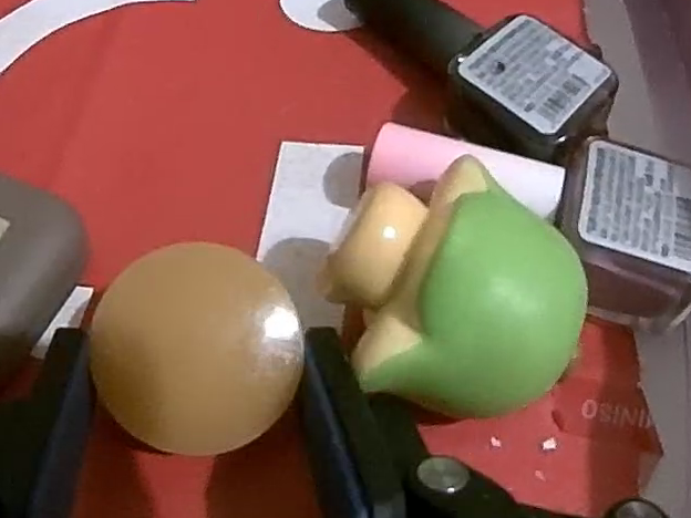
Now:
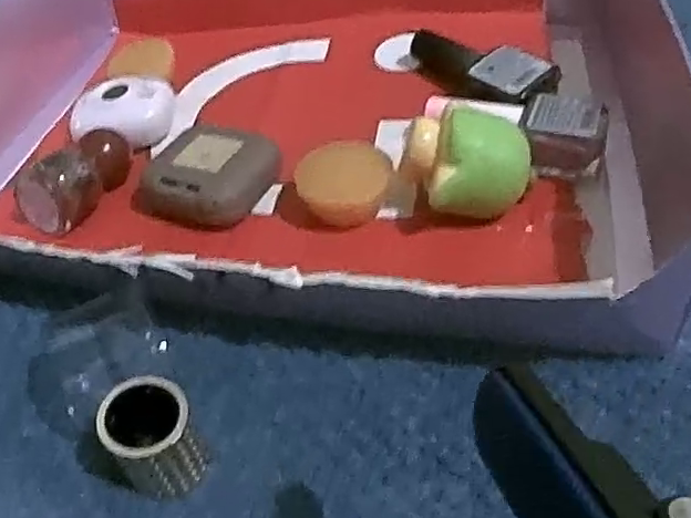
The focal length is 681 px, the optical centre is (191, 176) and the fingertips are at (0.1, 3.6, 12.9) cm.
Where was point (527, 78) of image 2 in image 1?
[568, 99]
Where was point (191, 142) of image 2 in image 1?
out of view
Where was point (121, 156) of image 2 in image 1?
out of view
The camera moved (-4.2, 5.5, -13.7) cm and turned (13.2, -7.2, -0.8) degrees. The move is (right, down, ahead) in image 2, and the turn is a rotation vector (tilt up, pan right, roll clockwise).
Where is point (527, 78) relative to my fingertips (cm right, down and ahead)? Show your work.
Same point in image 1: (568, 99)
Lens distortion: significant, but it mostly cancels in the depth
With the camera's turn undone = (568, 99) rotated by (-13.2, 7.2, 0.8) degrees = (690, 263)
Shift in y = 263 - 78 = 185 px
Pixels from centre = 263 - 176 = 87 px
Depth = (focal length · move down - pixels from centre · move ahead) / shift = (681 · 5.5 - 87 · (-13.7)) / 185 = (3745.5 - (-1191.9)) / 185 = 4937.4 / 185 = 26.7 cm
Right of the camera ≈ 14.5 cm
Down from the camera ≈ -4.3 cm
Offset = (right, down, depth) - fingertips = (14.5, -4.3, 26.7) - (0.1, 3.6, 12.9) = (14.4, -7.9, 13.8) cm
Between the fingers? no
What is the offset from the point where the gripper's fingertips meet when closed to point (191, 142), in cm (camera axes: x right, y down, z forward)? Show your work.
Same point in image 1: out of view, so can't triangulate
Estimated depth ≈ 28.2 cm
Right of the camera = (x - centre x) · depth / focal length = (191 - 191) · 28.2 / 681 = 0.0 cm
Down from the camera = (y - centre y) · depth / focal length = (142 - 176) · 28.2 / 681 = -1.4 cm
Offset = (right, down, depth) - fingertips = (0.0, -1.4, 28.2) - (0.1, 3.6, 12.9) = (-0.1, -5.0, 15.3) cm
Between the fingers? no
